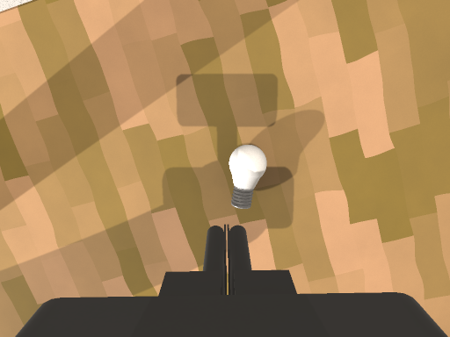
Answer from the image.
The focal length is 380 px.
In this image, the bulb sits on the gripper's right.
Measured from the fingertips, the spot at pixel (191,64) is 17.9 cm away.
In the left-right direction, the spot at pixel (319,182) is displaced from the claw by 7.8 cm right.
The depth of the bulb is 28.7 cm.
